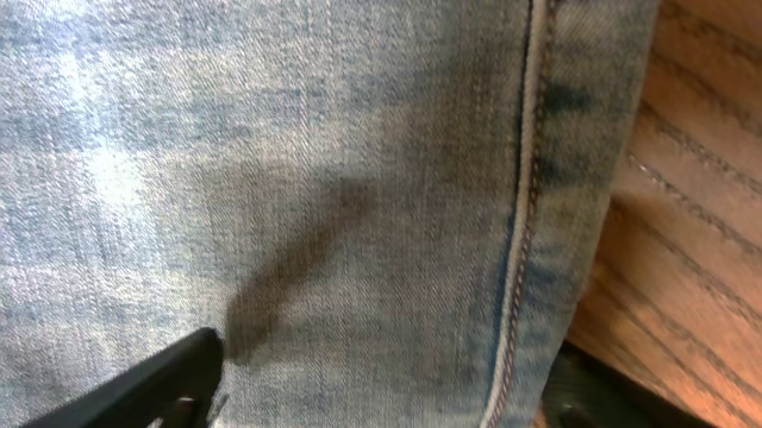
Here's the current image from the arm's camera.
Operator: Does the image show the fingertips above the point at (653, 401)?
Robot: Yes.
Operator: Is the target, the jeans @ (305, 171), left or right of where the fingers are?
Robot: Pretty sure it's left.
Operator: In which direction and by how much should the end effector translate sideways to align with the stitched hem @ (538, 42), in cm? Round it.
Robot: 3 centimeters right, roughly.
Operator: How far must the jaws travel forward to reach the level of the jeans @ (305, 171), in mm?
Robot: 8 millimeters from the fingertips.
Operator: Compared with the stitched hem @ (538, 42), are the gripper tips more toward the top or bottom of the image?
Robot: The gripper tips are closer to the bottom edge than the stitched hem @ (538, 42).
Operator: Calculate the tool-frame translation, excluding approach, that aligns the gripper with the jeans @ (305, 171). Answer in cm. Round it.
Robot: It's 2 centimeters left and 4 centimeters up in the gripper's frame.
